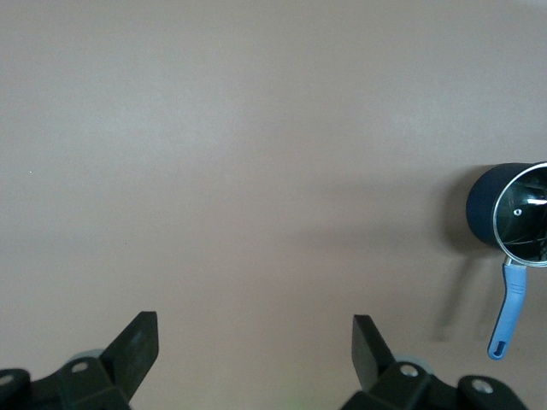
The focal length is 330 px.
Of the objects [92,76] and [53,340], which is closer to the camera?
[92,76]

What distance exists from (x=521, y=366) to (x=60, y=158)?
3.196 ft

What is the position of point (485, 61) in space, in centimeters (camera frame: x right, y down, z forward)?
(36.2, -25.4, 56.9)

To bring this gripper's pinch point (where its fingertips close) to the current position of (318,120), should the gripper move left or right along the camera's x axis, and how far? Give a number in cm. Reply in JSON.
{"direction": "right", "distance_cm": 8.4}

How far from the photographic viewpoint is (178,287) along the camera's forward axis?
0.63 m

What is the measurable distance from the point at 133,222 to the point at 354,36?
508mm

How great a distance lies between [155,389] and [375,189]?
0.59 m

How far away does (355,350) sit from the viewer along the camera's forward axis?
0.492 ft

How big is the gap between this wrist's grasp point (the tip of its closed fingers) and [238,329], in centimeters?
51.3

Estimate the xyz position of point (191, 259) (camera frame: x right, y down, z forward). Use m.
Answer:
(-0.159, 0.094, 0.618)

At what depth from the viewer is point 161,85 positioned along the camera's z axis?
0.57m

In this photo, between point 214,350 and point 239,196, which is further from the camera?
point 214,350

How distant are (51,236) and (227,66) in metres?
0.45

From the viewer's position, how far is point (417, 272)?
2.065 ft

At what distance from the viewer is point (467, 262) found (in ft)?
2.06

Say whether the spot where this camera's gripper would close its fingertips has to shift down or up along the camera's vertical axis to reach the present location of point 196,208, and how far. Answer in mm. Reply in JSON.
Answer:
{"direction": "up", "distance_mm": 62}

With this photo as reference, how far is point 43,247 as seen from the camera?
1.999 ft

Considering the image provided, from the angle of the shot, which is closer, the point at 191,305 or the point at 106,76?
the point at 106,76

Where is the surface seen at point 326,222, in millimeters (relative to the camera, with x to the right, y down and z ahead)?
(92, 25, 610)

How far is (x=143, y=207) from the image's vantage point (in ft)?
1.97

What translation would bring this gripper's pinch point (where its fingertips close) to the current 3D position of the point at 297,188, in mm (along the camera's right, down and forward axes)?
(49, -99, 435)

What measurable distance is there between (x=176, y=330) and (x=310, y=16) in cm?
62.1

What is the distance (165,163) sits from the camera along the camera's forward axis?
1.929ft

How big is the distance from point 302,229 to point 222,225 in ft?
0.48

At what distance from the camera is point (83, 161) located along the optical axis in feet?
1.92
